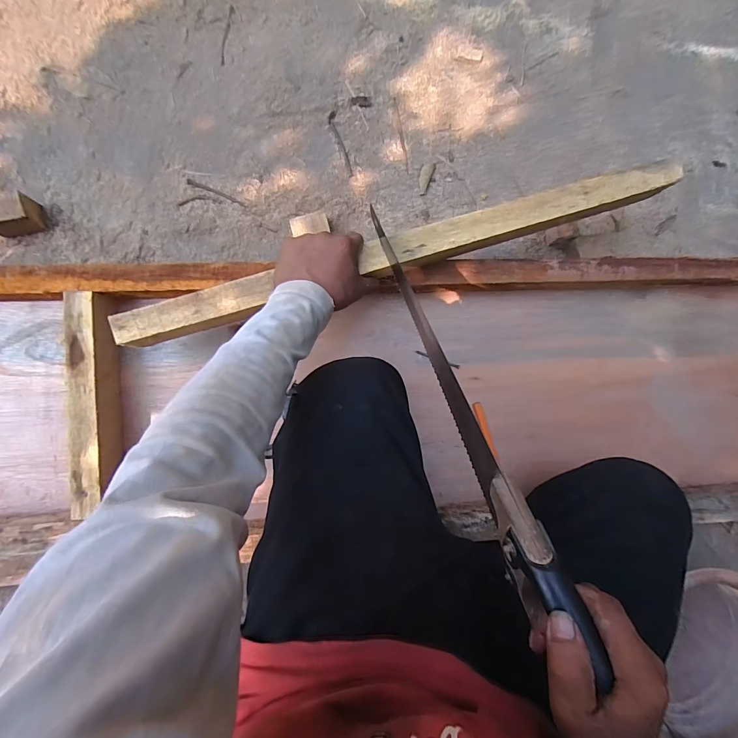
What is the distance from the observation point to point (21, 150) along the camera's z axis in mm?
563

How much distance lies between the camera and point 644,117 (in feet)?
2.20

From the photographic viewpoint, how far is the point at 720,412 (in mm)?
625

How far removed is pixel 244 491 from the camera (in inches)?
9.98

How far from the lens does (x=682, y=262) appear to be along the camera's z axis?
1.808ft

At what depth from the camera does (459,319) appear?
1.905 ft

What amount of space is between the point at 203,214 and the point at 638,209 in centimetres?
75.2

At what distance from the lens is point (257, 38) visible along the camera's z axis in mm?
596

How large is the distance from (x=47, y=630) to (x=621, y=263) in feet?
2.28

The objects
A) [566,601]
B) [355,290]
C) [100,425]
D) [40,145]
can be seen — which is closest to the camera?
[566,601]

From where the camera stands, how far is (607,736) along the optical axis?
0.755 feet

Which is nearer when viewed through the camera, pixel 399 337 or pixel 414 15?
pixel 399 337

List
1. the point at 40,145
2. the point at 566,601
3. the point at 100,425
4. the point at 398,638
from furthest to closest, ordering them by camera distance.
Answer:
the point at 40,145 > the point at 100,425 > the point at 398,638 > the point at 566,601

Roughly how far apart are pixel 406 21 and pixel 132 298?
2.101 feet

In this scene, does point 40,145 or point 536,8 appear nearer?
point 40,145

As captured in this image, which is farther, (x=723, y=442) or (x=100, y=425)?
(x=723, y=442)

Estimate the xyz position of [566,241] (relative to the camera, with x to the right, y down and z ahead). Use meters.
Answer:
(0.337, -0.218, 0.632)

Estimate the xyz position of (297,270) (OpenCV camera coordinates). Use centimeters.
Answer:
(-7.9, -10.9, 40.9)

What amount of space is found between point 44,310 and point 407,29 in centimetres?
73.1

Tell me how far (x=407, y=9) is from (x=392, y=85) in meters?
0.13

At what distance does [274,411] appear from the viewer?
31.0 cm

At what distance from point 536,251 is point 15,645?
0.73 metres

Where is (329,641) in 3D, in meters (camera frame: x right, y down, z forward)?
(-0.037, 0.254, 0.344)
